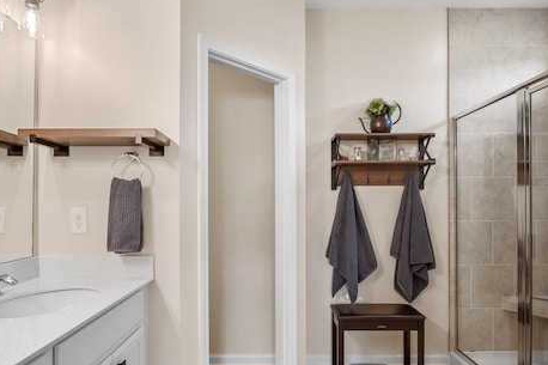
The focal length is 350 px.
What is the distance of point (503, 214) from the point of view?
2382 mm

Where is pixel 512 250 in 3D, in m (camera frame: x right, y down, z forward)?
(1.55, 0.45, 2.24)

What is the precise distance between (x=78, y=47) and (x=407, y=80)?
2.30m

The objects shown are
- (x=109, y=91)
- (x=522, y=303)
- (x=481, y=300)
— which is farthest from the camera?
(x=481, y=300)

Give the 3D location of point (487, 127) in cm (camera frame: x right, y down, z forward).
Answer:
(152, -38, 253)

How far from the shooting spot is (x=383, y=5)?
2863 mm

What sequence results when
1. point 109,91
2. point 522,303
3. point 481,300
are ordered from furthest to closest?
point 481,300
point 522,303
point 109,91

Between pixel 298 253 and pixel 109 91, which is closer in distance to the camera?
pixel 109 91

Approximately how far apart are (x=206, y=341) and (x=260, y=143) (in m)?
1.54

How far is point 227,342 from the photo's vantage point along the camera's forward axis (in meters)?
2.67

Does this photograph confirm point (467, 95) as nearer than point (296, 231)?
No

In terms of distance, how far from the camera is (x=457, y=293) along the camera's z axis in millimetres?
2695

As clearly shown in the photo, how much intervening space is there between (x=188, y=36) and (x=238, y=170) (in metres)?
1.15

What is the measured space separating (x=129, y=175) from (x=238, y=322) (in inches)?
60.5

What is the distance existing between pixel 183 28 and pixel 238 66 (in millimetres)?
405

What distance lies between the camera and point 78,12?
70.9 inches

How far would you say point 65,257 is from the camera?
5.59 feet

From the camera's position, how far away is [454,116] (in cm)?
279

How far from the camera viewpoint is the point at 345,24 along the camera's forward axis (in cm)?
289

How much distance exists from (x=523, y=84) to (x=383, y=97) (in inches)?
37.5

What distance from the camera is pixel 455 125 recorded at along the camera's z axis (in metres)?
2.79

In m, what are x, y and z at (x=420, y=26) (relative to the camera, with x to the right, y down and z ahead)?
(1.17, -1.23, 2.90)
